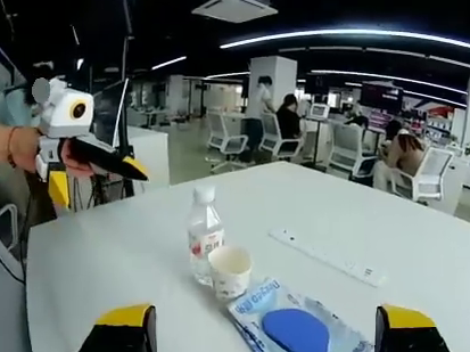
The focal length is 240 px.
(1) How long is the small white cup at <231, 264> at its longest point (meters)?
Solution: ~0.085 m
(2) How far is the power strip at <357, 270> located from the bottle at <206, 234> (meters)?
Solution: ~0.321 m
